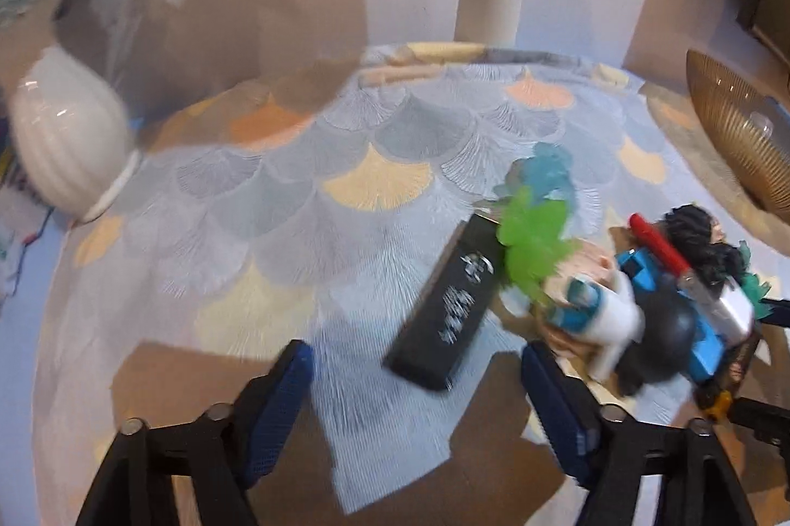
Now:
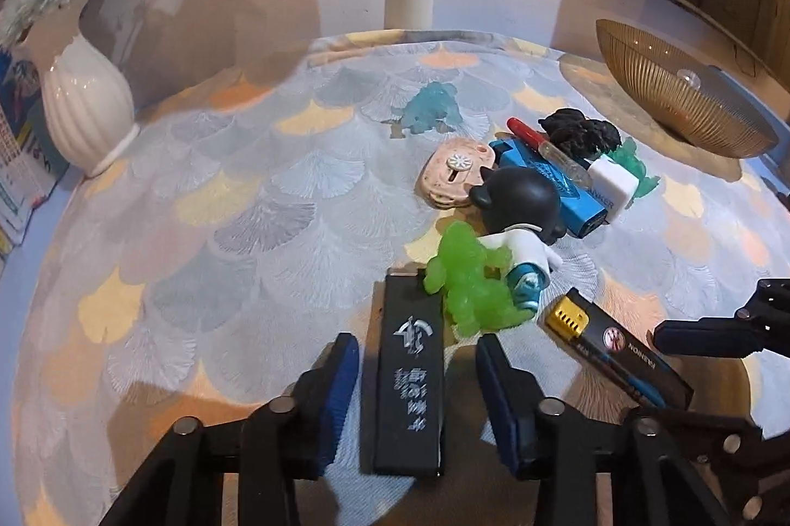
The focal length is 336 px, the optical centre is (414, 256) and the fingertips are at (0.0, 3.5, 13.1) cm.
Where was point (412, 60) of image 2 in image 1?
[497, 90]
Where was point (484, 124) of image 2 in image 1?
[595, 204]
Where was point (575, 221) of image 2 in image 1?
[696, 368]
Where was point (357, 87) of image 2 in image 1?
[433, 132]
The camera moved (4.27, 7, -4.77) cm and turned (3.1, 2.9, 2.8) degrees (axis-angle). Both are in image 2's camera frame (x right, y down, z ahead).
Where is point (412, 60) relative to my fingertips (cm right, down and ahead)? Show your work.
Match in image 1: (497, 90)
Lens distortion: too large to triangulate
Estimated depth ≈ 25.9 cm
Right of the camera ≈ -0.1 cm
Down from the camera ≈ -17.3 cm
From the fingertips = (right, down, depth) − fingertips = (-0.1, -17.3, 25.9) − (0.0, 3.5, 13.1) = (-0.1, -20.8, 12.8) cm
Between the fingers? no
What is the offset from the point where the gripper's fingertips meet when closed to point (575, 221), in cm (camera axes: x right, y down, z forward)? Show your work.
Match in image 1: (696, 368)
Lens distortion: too large to triangulate
Estimated depth ≈ 16.2 cm
Right of the camera ≈ 8.5 cm
Down from the camera ≈ -1.8 cm
From the fingertips = (right, down, depth) − fingertips = (8.5, -1.8, 16.2) − (0.0, 3.5, 13.1) = (8.5, -5.3, 3.1) cm
Between the fingers? no
